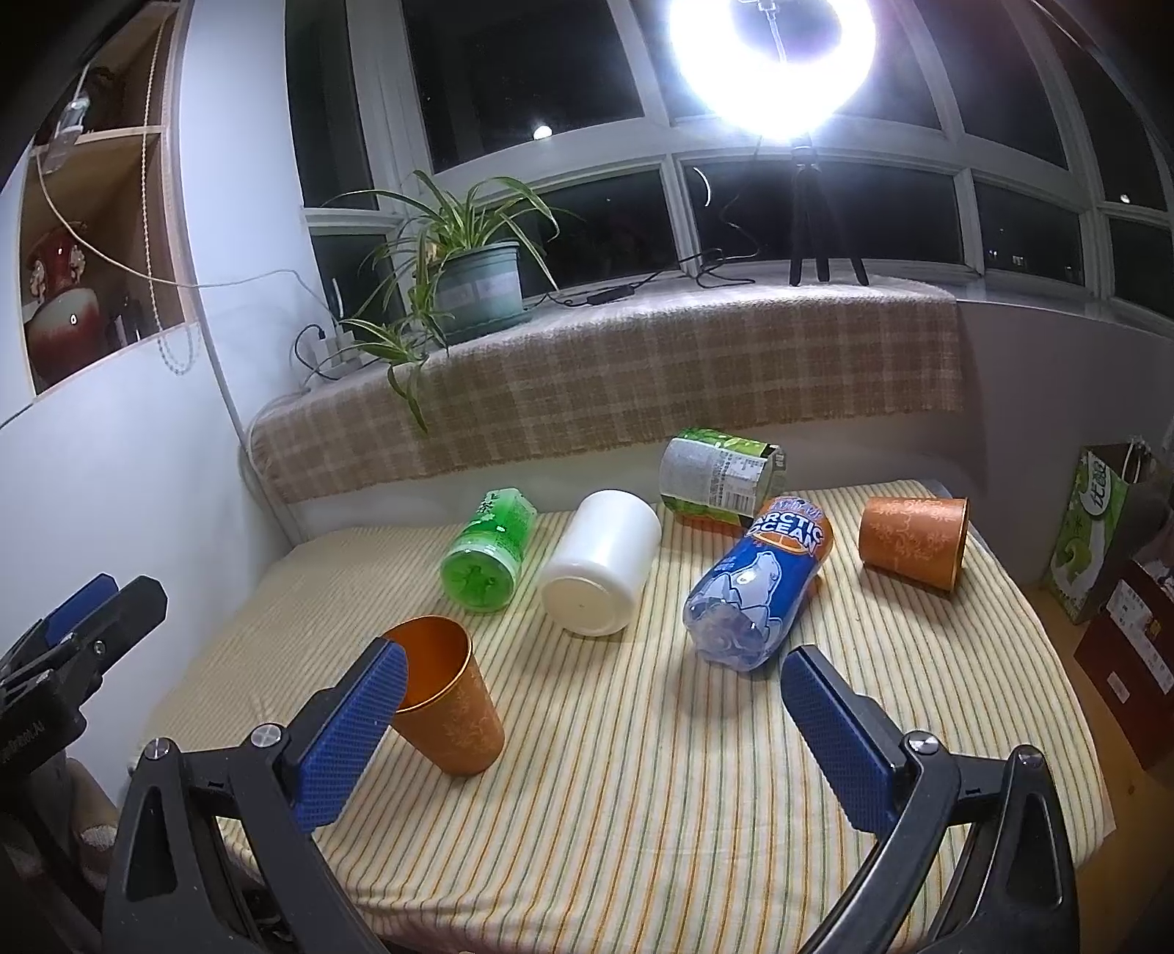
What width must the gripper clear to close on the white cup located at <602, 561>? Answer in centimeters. Approximately 6.9 centimeters.
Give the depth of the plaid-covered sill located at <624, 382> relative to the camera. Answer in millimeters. Maybe 441 millimeters.
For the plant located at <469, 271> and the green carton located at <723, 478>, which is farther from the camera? The plant, by depth.
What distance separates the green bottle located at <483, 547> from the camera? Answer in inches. Estimated at 14.0 inches.
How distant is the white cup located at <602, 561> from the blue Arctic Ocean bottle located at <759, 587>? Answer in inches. Best guess: 4.2 inches.
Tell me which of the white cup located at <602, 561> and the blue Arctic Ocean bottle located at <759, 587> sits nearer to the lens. The blue Arctic Ocean bottle is closest.
